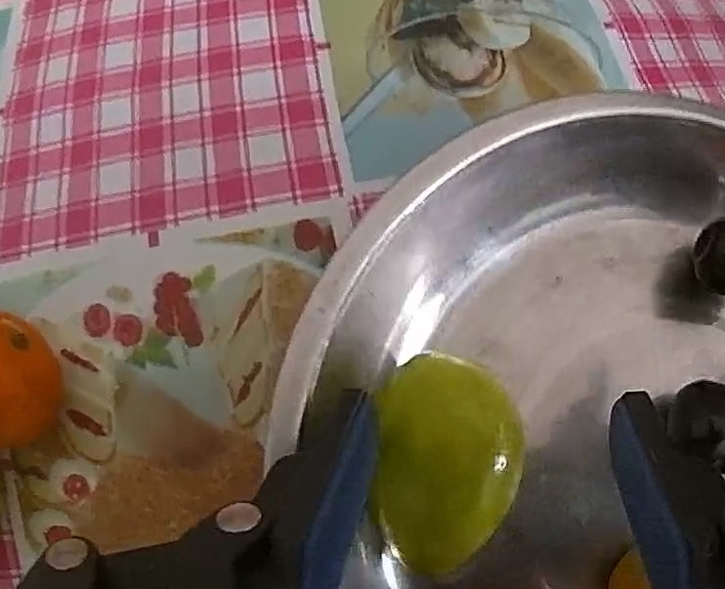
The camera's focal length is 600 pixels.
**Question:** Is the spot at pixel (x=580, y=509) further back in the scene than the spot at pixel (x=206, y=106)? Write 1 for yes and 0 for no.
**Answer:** 0

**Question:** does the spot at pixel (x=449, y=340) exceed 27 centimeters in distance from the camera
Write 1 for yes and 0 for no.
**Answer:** 0

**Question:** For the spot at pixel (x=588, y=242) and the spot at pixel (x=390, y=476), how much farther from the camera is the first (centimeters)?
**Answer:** Approximately 4.5 centimeters.

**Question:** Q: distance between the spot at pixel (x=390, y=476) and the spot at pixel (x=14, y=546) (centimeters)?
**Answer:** About 11.7 centimeters apart.

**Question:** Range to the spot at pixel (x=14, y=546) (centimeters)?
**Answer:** Maybe 14.5 centimeters.

